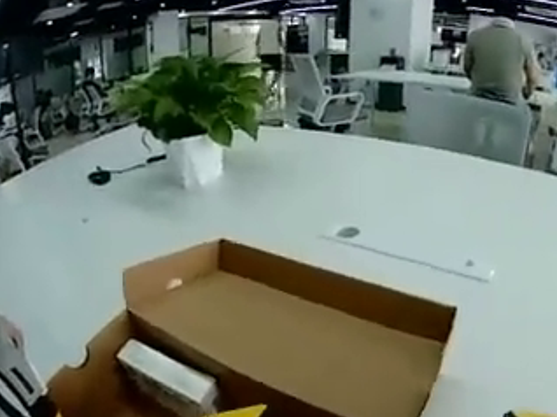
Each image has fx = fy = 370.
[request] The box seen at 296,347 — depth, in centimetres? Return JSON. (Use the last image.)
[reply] {"answer_cm": 30.9}
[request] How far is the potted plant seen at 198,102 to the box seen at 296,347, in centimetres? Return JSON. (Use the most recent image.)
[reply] {"answer_cm": 63.8}
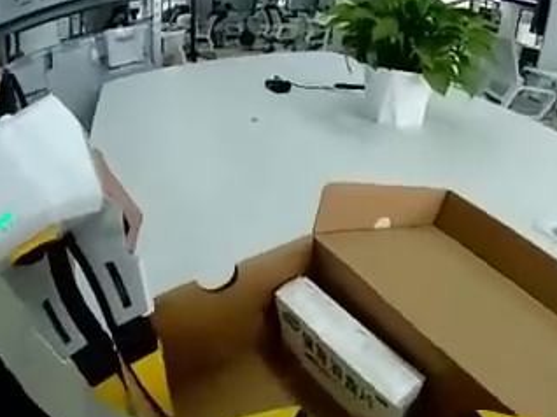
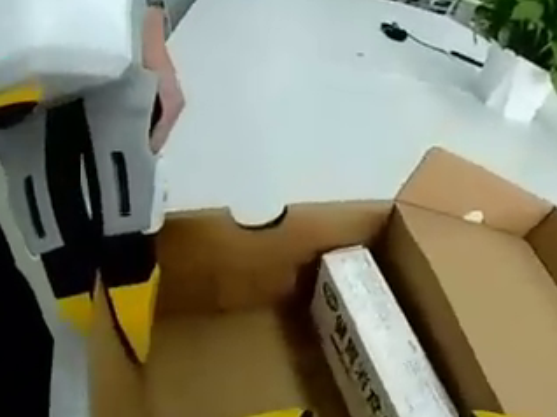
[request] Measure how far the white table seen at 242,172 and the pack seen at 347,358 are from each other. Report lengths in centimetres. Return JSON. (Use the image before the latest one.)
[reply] {"answer_cm": 41.4}
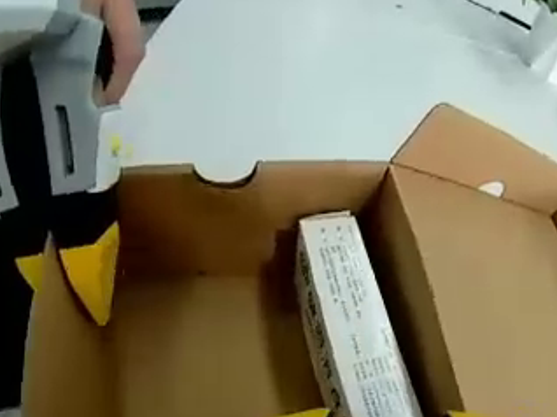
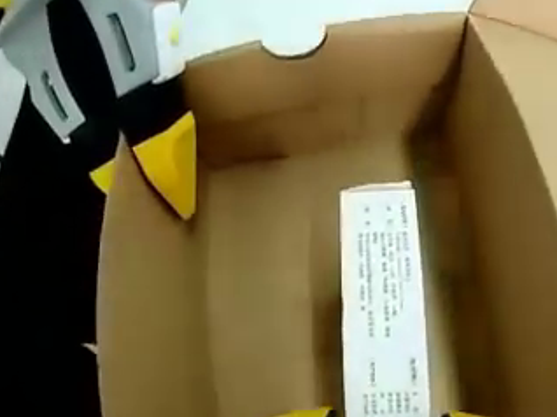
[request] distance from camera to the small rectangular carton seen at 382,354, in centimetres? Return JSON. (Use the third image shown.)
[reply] {"answer_cm": 15.7}
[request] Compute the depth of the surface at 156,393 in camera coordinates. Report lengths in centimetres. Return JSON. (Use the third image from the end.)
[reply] {"answer_cm": 19.3}
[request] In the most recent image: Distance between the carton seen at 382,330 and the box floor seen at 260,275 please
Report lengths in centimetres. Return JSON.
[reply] {"answer_cm": 9.5}
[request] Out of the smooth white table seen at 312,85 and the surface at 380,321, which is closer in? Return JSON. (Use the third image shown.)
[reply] {"answer": "surface at 380,321"}
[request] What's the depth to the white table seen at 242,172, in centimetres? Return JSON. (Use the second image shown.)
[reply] {"answer_cm": 58.0}
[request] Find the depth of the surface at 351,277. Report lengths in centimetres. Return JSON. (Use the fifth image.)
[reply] {"answer_cm": 12.4}
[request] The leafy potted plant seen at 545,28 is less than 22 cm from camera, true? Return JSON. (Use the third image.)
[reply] {"answer": false}
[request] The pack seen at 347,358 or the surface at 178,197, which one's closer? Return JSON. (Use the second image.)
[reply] {"answer": "pack seen at 347,358"}
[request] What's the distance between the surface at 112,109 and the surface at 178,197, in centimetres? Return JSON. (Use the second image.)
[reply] {"answer_cm": 67.8}
